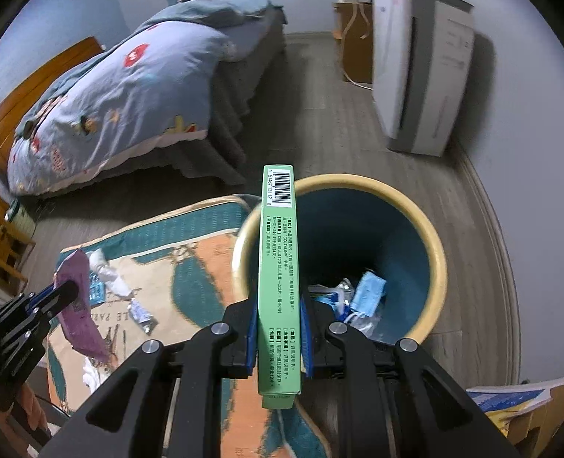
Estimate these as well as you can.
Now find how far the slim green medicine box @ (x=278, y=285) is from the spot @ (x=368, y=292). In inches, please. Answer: Close to 12.9 in.
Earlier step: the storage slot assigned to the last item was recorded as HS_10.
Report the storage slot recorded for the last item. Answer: The recorded storage slot is HS_10.
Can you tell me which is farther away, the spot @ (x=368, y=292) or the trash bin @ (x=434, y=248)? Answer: That would be the spot @ (x=368, y=292).
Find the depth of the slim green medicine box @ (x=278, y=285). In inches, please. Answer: Roughly 3.9 in from the viewpoint.
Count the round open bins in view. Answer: One bin.
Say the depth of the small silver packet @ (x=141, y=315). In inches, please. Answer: Somewhere near 10.2 in.
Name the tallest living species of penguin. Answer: The emperor penguin is the tallest living penguin species.
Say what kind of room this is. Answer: It looks like a bedroom.
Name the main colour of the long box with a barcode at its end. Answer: The long box is mainly green.
